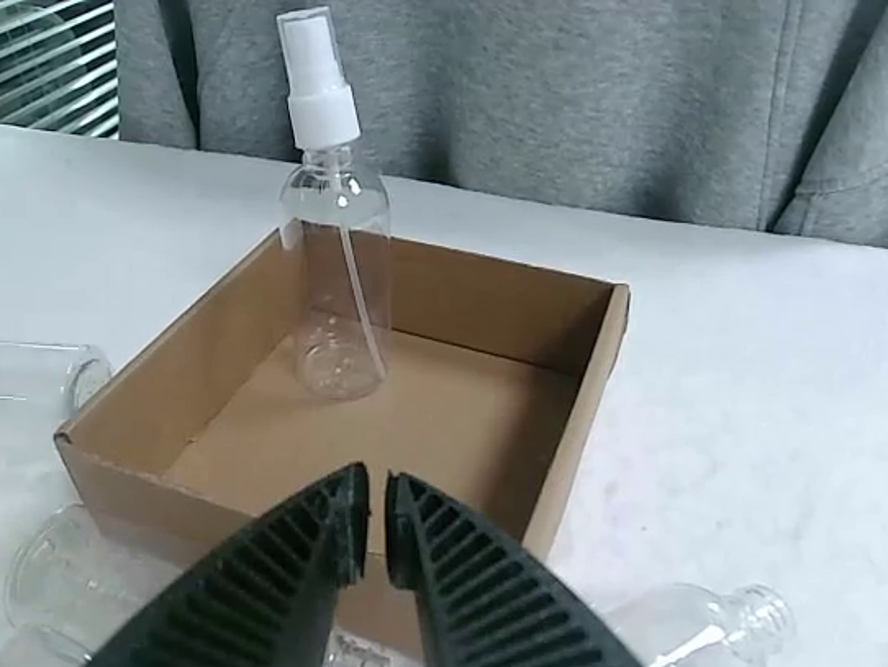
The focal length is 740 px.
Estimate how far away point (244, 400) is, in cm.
30.9
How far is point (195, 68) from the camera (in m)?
0.503
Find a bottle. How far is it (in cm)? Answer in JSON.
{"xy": [333, 197], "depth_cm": 25.9}
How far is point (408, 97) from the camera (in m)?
0.429
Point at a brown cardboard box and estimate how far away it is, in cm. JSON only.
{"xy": [205, 433], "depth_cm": 29.5}
